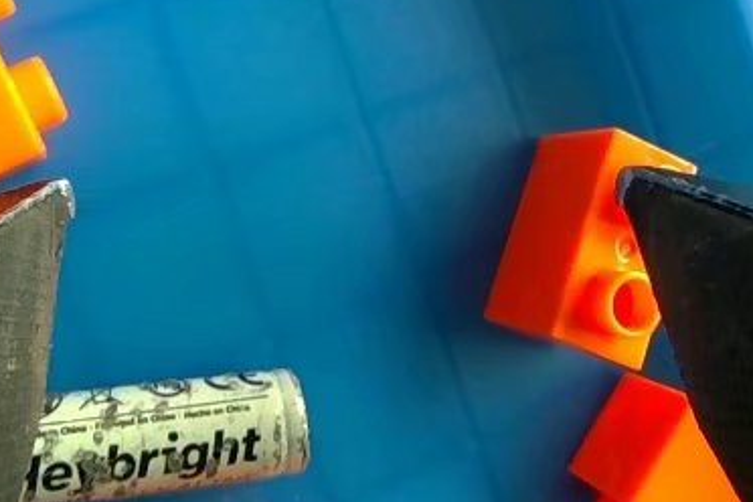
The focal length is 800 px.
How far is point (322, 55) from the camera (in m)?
0.134
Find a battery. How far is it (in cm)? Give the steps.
Position in the image: (169, 432)
Edges: (153, 383), (166, 490)
Apparent size = sqrt((166 - 153)**2 + (490 - 383)**2) = 108 px
Real size ~ 1.5 cm
Distance = focal length * real size / apparent size = 800 * 1.5 / 108 = 11.1 cm
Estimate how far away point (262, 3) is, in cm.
13.2
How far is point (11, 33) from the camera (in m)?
0.121
